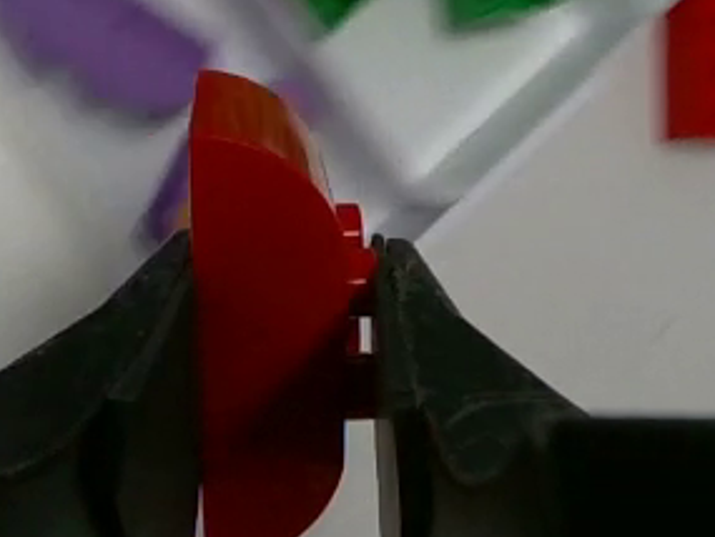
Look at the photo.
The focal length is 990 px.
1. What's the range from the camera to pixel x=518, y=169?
The depth is 32.5cm.
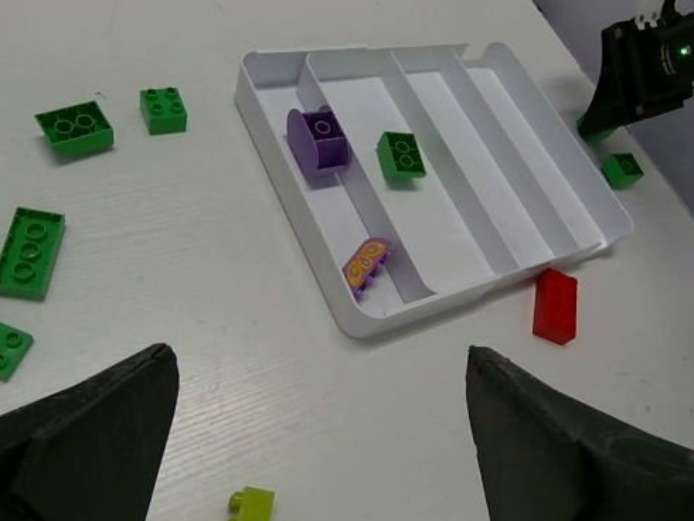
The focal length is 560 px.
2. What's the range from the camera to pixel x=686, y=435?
The depth is 49.5cm.
